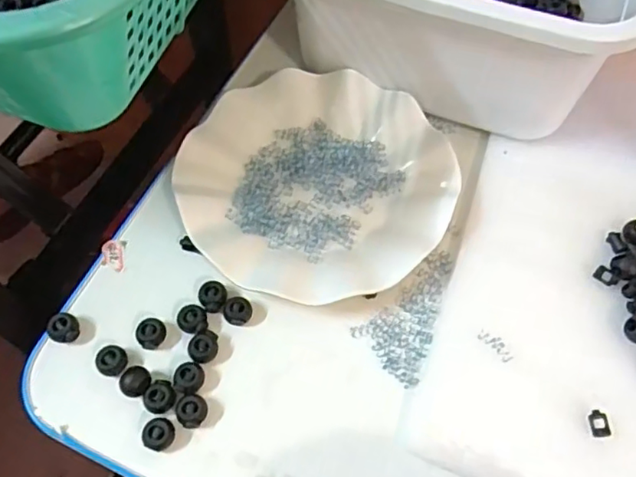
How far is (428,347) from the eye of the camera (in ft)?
1.18

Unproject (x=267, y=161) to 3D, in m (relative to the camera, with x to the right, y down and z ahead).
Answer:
(-0.036, -0.056, 0.415)

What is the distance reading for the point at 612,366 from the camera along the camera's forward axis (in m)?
0.35

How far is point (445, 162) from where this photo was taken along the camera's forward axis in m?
0.40

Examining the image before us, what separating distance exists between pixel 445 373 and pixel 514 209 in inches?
5.17

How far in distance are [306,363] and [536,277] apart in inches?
6.36

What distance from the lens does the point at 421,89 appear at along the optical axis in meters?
0.42

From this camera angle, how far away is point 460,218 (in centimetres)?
40.8

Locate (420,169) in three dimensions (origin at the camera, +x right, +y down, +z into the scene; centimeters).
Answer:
(7.2, -4.8, 40.0)

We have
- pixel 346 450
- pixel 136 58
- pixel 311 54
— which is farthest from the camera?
pixel 311 54

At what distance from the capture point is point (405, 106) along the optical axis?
418 millimetres

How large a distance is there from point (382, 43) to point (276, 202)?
133mm

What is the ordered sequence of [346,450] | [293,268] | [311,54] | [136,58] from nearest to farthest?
[136,58] < [346,450] < [293,268] < [311,54]

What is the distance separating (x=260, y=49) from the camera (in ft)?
1.59

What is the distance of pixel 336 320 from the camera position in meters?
0.36

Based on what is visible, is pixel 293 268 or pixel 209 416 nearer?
pixel 209 416

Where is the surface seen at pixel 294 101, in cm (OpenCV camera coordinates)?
(-1.8, -10.4, 43.2)

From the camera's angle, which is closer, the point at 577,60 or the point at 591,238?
the point at 577,60

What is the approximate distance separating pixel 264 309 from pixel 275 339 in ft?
0.07

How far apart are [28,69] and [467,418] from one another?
29.7 cm

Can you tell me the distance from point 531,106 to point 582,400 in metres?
0.20

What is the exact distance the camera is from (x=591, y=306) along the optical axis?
1.211 feet
